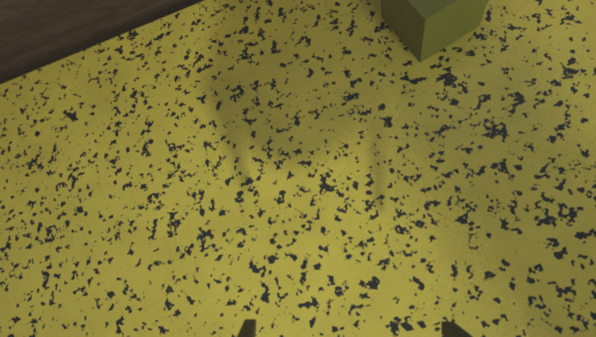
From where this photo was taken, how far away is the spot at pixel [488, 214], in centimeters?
25 cm
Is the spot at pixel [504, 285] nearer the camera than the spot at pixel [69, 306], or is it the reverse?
the spot at pixel [504, 285]
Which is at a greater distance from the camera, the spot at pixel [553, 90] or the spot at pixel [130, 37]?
the spot at pixel [130, 37]
